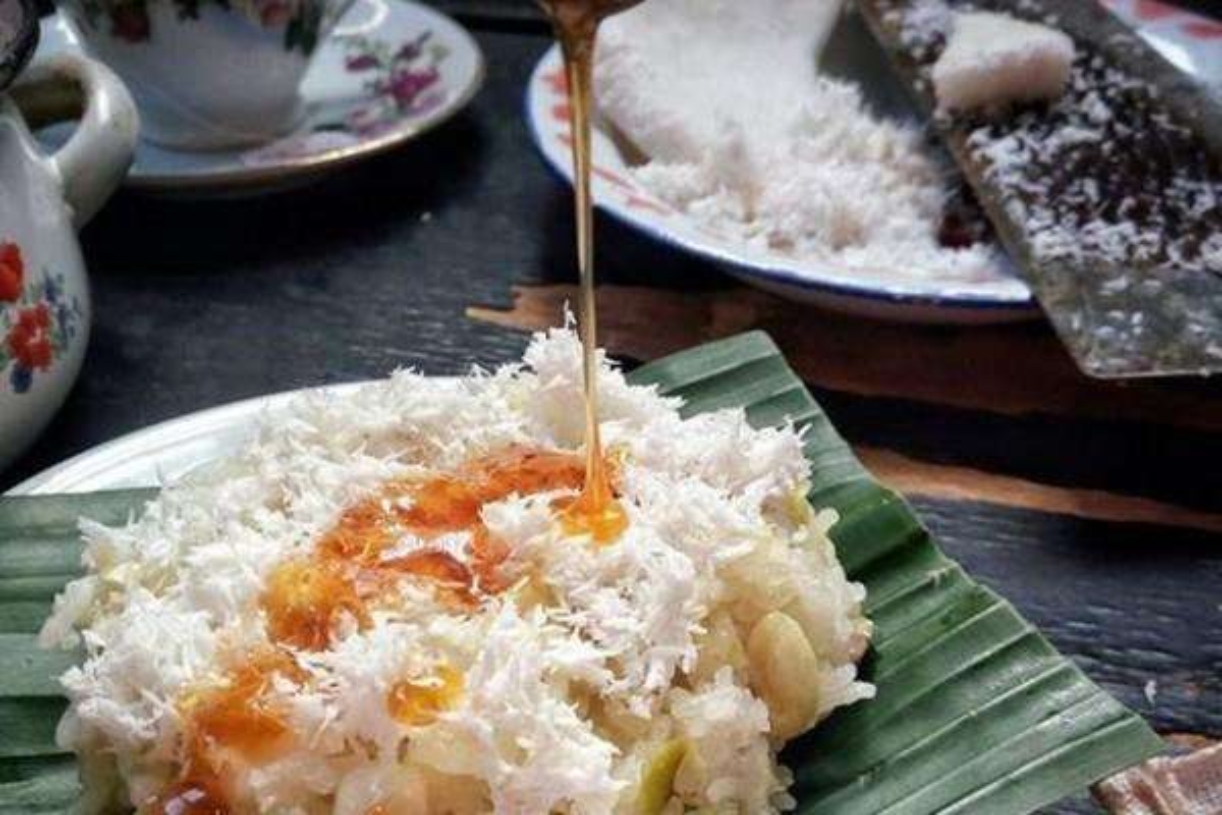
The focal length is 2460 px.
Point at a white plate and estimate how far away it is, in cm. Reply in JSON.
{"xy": [159, 449], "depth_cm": 57.1}
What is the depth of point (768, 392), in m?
0.578
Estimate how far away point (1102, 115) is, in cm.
68.7
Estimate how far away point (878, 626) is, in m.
0.519
